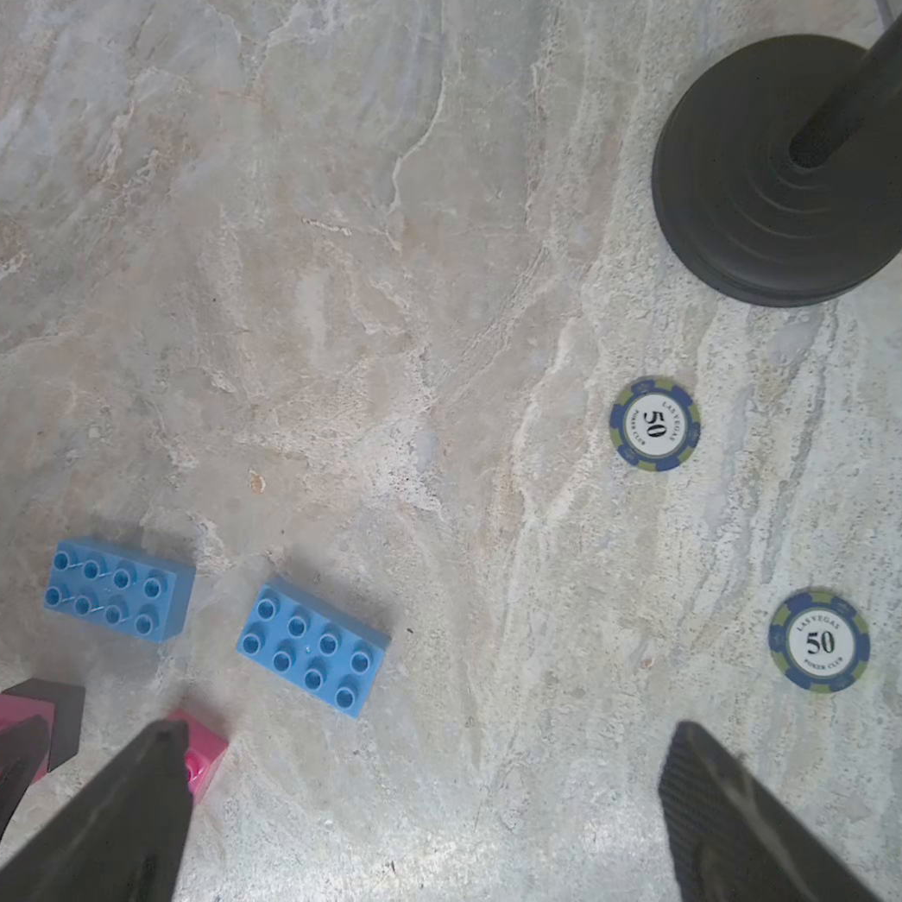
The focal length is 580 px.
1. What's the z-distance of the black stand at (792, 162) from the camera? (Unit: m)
0.253 m.
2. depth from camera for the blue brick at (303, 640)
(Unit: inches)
10.4 in.
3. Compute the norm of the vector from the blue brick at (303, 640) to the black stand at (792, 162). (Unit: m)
0.293 m.
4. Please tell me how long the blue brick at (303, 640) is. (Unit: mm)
62 mm.
